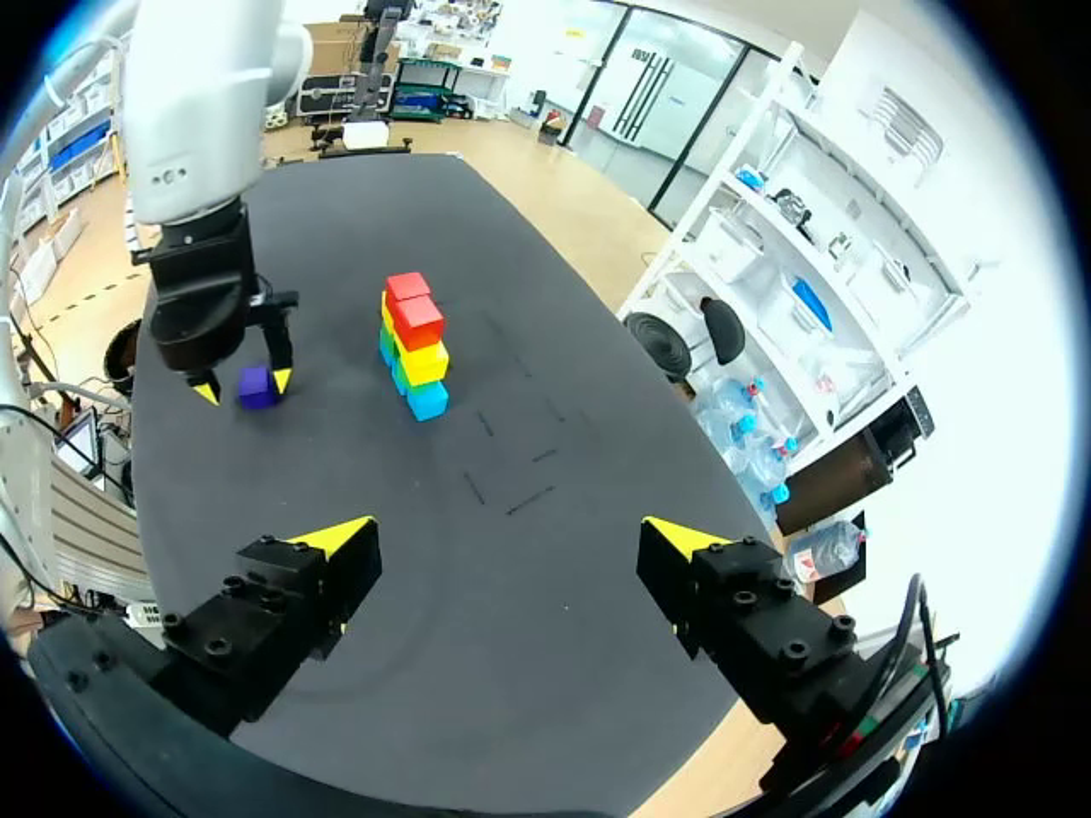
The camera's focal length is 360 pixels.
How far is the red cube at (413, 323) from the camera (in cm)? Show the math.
Real size ≈ 3.6 cm
Endpoints: (396, 329), (440, 314)
Size in the image = √((440 - 396)² + (329 - 314)²) = 46 px
Depth = focal length × real size / size in the image = 360 × 3.6 / 46 = 28.2 cm
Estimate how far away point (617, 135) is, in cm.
298.3
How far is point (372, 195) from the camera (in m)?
0.541
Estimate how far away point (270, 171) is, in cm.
50.5
